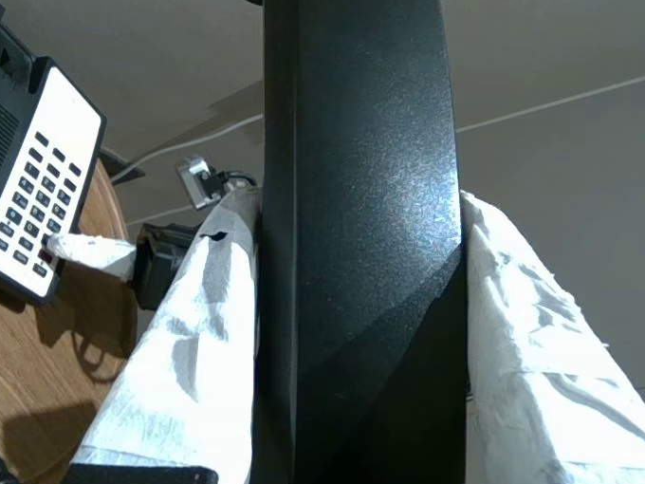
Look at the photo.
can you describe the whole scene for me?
a long, dark, slightly shiny object runs down the middle of the view, with a white-covered gripper finger on either side of it. on the left there's a round-edged wooden surface holding a device with a white face and rows of dark buttons, and another white-wrapped tip reaches toward it. behind everything is a plain grey surface with thin pale lines and a light cable.

Where along the depth axis is the point near <354, 203>, counting from the camera (metres)?
0.099 metres

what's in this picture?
a big black panel-like object sits between two white-wrapped gripper fingers, with a keypad device on a wooden surface off to the left.

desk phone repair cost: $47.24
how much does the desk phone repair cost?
$47.24

